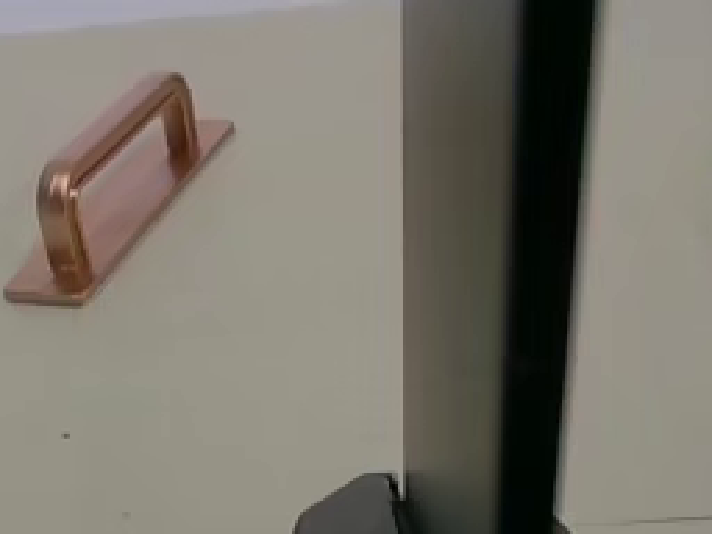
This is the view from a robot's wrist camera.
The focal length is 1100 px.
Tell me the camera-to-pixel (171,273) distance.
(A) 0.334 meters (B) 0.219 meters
(A) 0.334 meters

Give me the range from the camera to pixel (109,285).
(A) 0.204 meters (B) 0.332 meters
(B) 0.332 meters

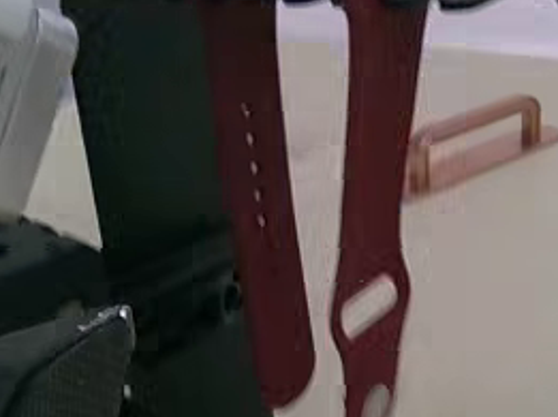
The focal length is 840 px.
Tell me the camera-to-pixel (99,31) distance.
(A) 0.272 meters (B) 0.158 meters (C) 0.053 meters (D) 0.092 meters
(B) 0.158 meters

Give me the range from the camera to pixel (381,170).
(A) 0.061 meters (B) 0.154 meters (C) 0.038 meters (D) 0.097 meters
(B) 0.154 meters

